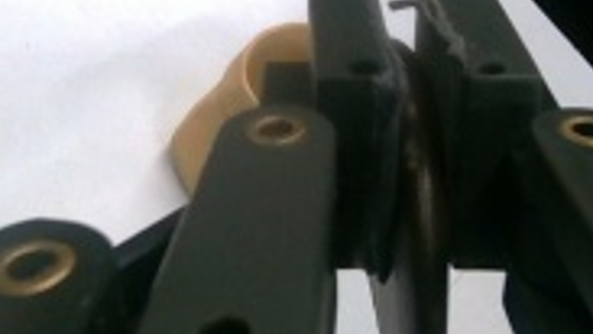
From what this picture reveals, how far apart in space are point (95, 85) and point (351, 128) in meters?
0.298

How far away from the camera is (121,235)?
1.092 feet

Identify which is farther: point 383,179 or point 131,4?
point 131,4

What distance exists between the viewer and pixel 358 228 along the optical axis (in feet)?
0.311

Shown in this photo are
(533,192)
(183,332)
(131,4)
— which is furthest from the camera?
(131,4)

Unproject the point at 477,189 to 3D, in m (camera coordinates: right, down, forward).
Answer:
(0.023, 0.003, 0.089)

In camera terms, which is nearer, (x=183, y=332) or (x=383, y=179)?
(x=183, y=332)

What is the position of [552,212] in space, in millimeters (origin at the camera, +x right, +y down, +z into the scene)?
(27, 5, 74)

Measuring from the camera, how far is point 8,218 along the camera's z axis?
313 millimetres

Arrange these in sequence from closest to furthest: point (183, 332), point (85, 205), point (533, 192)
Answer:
point (183, 332) < point (533, 192) < point (85, 205)

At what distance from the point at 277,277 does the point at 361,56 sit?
4.0cm

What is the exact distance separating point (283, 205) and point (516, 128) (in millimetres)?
33

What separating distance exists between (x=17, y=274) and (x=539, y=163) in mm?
53

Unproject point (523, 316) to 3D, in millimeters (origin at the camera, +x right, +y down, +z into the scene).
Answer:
(28, 18, 86)

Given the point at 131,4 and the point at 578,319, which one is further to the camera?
the point at 131,4

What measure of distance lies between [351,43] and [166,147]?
28.2 cm

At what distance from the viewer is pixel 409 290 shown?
0.093 metres

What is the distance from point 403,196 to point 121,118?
0.948 ft

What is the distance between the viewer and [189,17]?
41.6cm

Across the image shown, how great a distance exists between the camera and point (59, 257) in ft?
0.217

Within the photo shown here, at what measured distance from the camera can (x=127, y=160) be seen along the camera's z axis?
35.3 cm

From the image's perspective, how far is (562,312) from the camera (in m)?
0.077

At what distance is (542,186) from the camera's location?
7.6 centimetres
